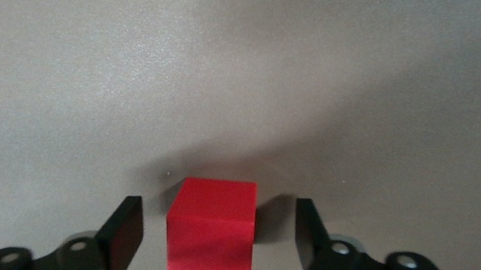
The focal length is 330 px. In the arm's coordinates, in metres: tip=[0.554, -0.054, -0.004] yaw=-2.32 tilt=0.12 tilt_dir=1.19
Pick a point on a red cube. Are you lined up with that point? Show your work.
Red cube: at (211, 217)
Spot straight below the gripper: (218, 224)
Offset right in the picture ≈ 0.002 m
Offset up in the picture ≈ 0.015 m
Picture right, in the arm's axes = (cos(yaw), sin(yaw)) = (cos(-2.32), sin(-2.32)) = (-0.681, -0.732)
Picture up, in the arm's axes = (-sin(yaw), cos(yaw)) = (0.732, -0.681)
Move = offset right × picture right + offset up × picture up = 0.002 × (-0.681, -0.732) + 0.015 × (0.732, -0.681) = (0.010, -0.012) m
New position = tip + move = (0.554, -0.054) + (0.010, -0.012) = (0.564, -0.066) m
Length of the move = √(0.010² + (-0.012)²) = 0.016 m
Lined up (within 0.02 m)? 0.016 < 0.02, so yes
